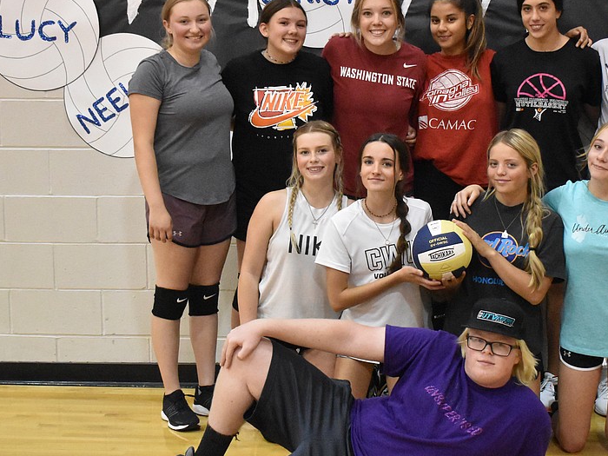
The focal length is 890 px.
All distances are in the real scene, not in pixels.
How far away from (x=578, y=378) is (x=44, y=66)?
259 centimetres

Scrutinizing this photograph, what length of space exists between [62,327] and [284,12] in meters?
1.79

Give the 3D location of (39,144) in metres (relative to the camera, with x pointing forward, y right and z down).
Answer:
(4.03, -1.17, -0.37)

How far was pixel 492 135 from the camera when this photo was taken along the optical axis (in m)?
3.41

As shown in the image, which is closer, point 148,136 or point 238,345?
point 238,345

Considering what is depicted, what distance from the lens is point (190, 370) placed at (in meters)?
4.03

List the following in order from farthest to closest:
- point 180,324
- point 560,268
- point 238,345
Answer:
point 180,324, point 560,268, point 238,345

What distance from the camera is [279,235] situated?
3.26m

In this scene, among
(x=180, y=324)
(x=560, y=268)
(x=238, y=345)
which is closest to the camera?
(x=238, y=345)

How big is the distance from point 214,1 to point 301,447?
2.12 m

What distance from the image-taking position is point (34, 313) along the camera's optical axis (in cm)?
411

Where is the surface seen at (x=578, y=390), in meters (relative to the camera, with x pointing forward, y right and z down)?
(3.11, 0.98, 0.58)

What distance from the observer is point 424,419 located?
2.50m

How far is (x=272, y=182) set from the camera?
11.4ft

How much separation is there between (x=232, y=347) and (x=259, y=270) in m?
0.75

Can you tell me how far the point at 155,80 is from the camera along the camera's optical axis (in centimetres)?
336

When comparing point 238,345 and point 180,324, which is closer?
point 238,345

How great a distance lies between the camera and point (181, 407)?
11.4 ft

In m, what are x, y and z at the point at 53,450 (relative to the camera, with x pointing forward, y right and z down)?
(3.23, -0.89, 0.80)

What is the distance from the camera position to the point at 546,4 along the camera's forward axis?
331cm

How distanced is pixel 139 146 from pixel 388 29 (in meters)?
1.03

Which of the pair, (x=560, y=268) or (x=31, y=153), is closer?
(x=560, y=268)

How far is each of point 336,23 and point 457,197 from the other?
107 cm
